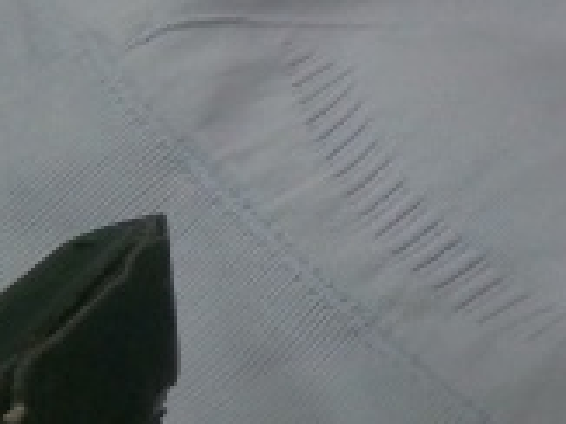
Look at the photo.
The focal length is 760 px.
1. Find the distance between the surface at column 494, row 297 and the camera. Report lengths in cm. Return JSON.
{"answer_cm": 15.7}
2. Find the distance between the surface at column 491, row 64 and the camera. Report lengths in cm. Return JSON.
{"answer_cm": 20.2}
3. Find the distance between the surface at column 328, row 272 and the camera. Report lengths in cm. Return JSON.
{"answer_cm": 16.6}
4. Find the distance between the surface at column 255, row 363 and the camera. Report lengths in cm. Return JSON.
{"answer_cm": 15.5}
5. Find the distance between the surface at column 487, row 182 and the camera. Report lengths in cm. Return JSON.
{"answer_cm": 17.8}
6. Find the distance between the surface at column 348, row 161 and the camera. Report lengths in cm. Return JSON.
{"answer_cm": 18.4}
